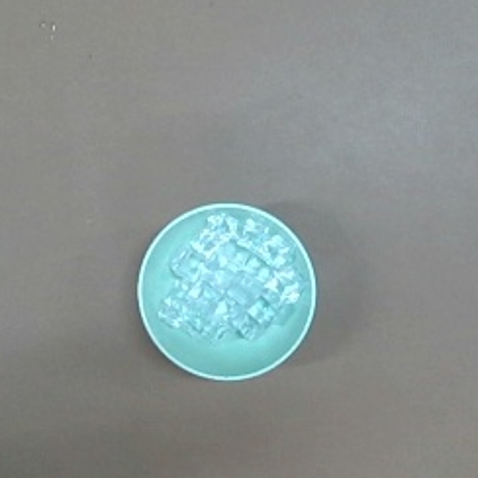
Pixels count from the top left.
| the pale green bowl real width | 13.7 cm. |
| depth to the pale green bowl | 60.2 cm. |
